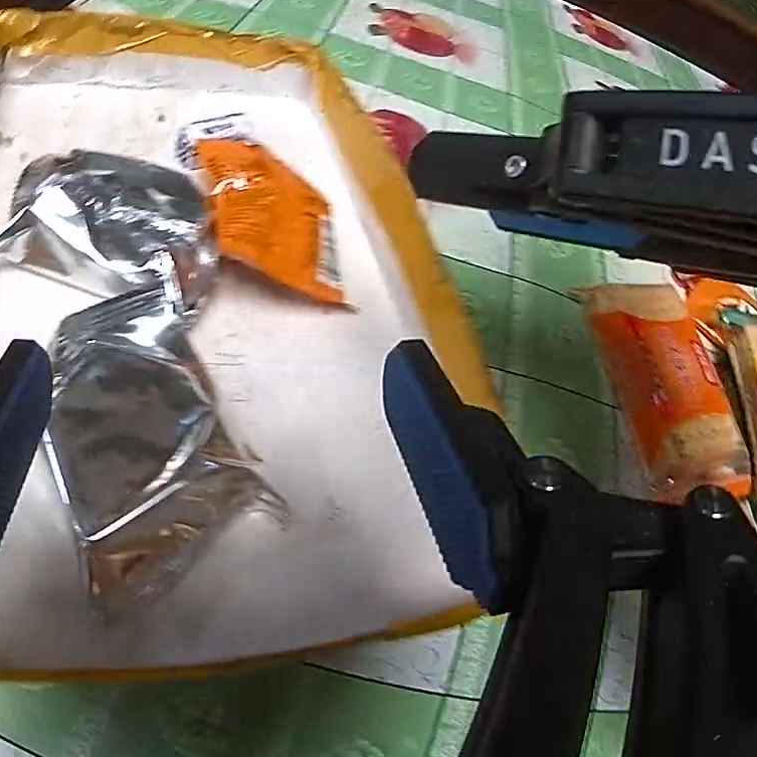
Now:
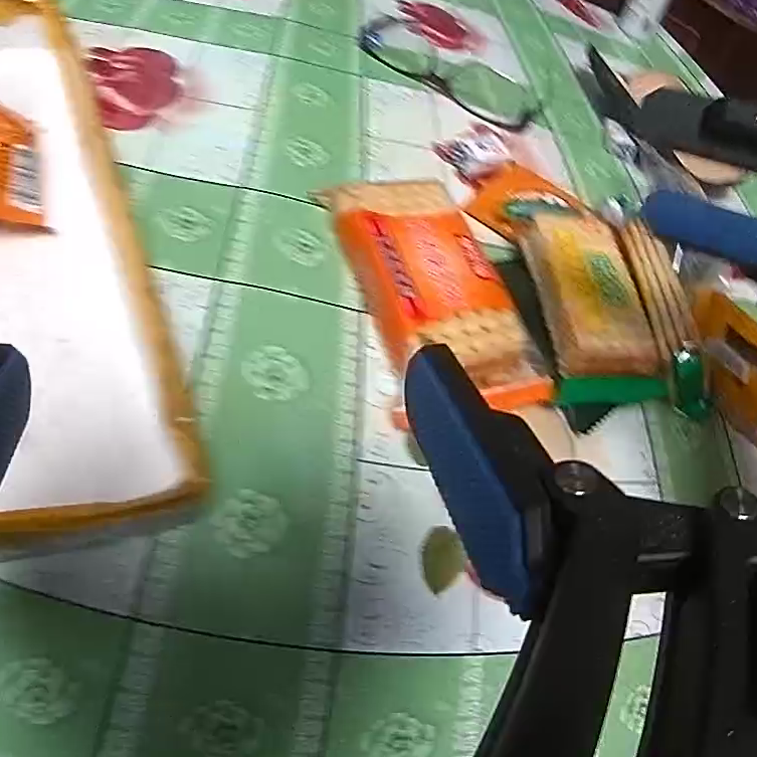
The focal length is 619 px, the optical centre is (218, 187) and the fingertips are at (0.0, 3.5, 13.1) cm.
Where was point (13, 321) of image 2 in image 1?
[329, 405]
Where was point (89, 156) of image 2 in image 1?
[386, 232]
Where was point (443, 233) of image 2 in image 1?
[682, 339]
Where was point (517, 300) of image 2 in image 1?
[732, 404]
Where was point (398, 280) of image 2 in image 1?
[653, 381]
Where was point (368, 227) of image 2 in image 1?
[626, 329]
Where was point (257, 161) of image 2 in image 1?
[519, 249]
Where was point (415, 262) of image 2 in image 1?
[665, 366]
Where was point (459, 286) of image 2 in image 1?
[697, 390]
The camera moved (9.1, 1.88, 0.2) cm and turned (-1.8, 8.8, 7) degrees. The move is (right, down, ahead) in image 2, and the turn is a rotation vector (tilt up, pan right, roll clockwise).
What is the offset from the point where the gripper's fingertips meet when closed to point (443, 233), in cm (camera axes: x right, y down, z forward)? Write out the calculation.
In image 1: (682, 339)
Lens distortion: too large to triangulate
Depth by eye ~ 25.7 cm
Right of the camera ~ 9.9 cm
Down from the camera ~ 2.0 cm
From the fingertips = (right, down, depth) - fingertips = (9.9, 2.0, 25.7) - (0.0, 3.5, 13.1) = (9.9, -1.5, 12.6) cm
If I closed now, would that point be between the fingertips? no
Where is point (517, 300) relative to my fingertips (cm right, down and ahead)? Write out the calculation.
In image 1: (732, 404)
Lens distortion: too large to triangulate
Depth by eye ~ 26.0 cm
Right of the camera ~ 13.9 cm
Down from the camera ~ 5.2 cm
From the fingertips = (right, down, depth) - fingertips = (13.9, 5.2, 26.0) - (0.0, 3.5, 13.1) = (13.9, 1.7, 12.9) cm
If I closed now, would that point be between the fingertips? no
